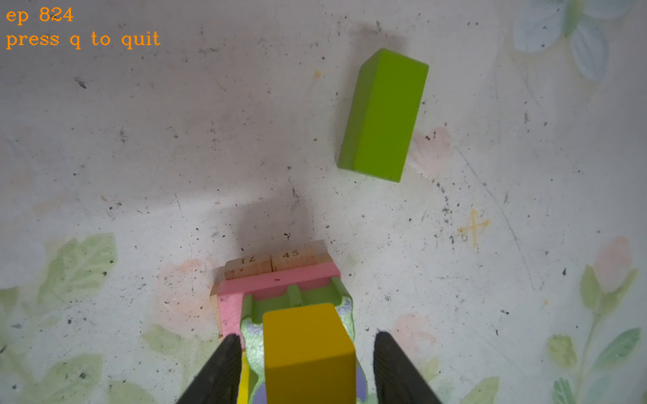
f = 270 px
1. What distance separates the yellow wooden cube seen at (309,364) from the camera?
That's 8.4 cm.
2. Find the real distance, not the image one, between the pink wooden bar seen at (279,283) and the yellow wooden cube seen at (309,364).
Just about 5.0 cm.
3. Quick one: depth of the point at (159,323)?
16.1 cm or so.
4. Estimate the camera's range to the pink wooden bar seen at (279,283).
13.0 cm, roughly.
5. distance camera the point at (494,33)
Its depth is about 18.3 cm.
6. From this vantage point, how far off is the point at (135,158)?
14.4 cm or so.
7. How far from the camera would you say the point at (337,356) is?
8.6 cm from the camera.
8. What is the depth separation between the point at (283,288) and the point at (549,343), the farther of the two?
The point at (549,343) is farther by 10.9 cm.
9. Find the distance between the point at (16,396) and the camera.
About 14.8 cm from the camera.
